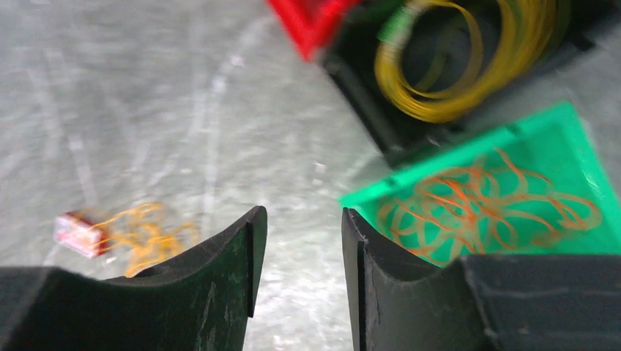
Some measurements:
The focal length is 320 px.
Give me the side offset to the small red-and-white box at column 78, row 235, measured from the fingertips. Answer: 30.8 cm to the left.
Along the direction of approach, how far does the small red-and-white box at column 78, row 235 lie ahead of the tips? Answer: 12.2 cm.
